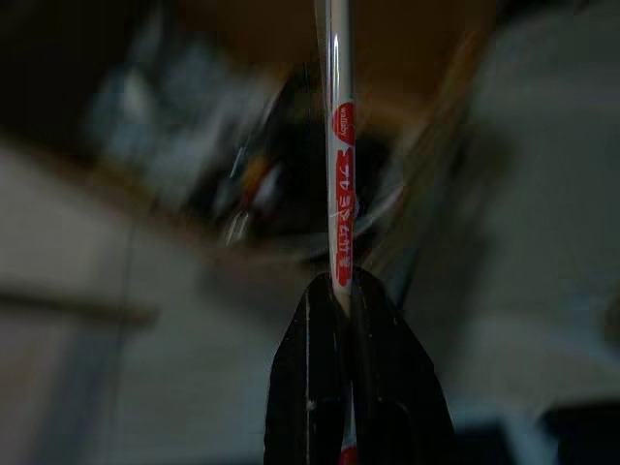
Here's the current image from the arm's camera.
Which of the point at column 318, row 325 and the point at column 232, row 149 is at the front, depth-wise? Return JSON. Answer: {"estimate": "point at column 318, row 325"}
please estimate depth for the wrapper seen at column 338, row 183
In centimeters, please. Return JSON. Answer: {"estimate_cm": 9.6}
What's the depth to the point at column 297, row 347? In centimeters, please. Return JSON. Answer: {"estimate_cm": 7.8}
Find the depth of the point at column 322, row 302. In centimeters, please. Return JSON. Answer: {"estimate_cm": 8.9}
Now find how far the point at column 148, row 307 is from the point at column 232, row 149. In centimeters, please. Return JSON. Answer: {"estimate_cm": 56.1}
